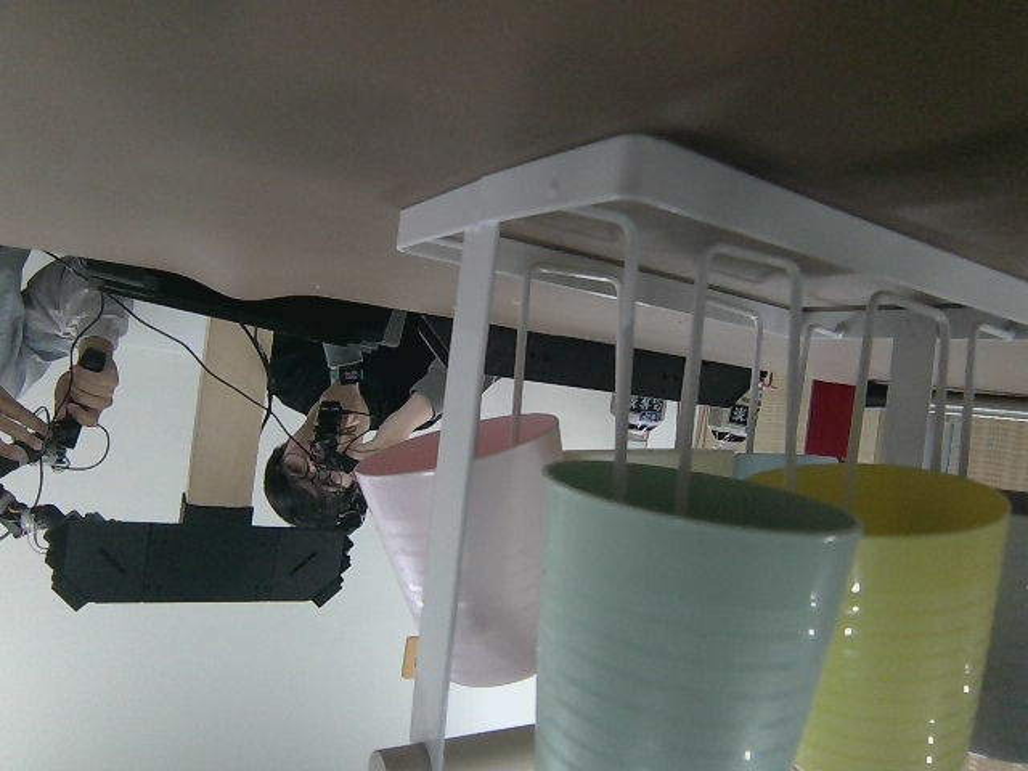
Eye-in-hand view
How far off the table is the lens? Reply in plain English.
The lens's height over the table is 6.1 centimetres.

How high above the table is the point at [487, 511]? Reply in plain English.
The point at [487, 511] is 9.9 centimetres above the table.

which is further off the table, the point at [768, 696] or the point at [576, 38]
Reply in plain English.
Of the point at [768, 696] and the point at [576, 38], the point at [768, 696] is higher.

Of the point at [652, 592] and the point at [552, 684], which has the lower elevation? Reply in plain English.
The one that's lower is the point at [652, 592].

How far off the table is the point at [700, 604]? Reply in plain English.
The point at [700, 604] is 9.7 centimetres above the table.

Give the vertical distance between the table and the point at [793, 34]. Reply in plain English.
Relative to the table, the height of the point at [793, 34] is 0.0 centimetres.

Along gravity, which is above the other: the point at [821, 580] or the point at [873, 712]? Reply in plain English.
Of the point at [821, 580] and the point at [873, 712], the point at [873, 712] is higher.

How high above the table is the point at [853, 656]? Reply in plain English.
Measured up from the table, the point at [853, 656] is at 11.9 centimetres.

